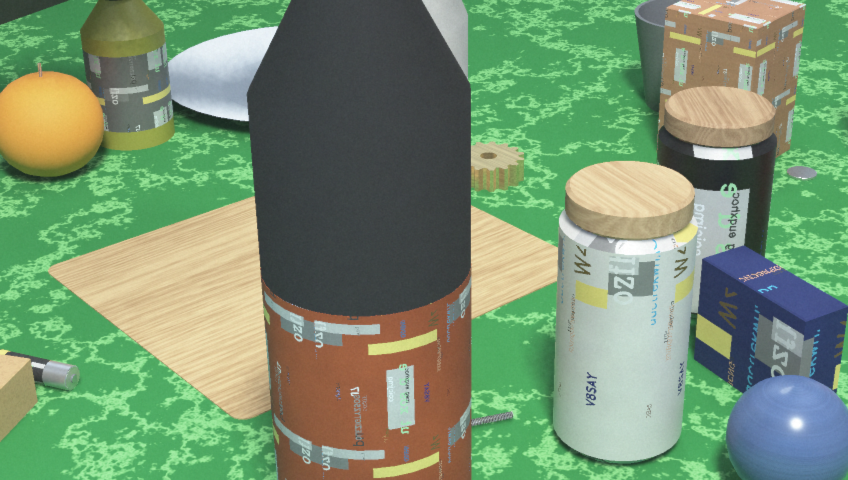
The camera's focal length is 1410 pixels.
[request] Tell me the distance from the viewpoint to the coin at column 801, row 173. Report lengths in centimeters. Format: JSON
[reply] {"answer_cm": 102.6}
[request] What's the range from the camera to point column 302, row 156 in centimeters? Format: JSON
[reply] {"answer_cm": 52.4}
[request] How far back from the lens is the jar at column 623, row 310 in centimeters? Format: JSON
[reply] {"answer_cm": 67.2}
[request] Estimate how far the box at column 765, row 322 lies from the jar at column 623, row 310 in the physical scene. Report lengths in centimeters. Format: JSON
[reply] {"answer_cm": 11.0}
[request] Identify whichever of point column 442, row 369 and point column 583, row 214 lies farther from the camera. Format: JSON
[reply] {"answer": "point column 583, row 214"}
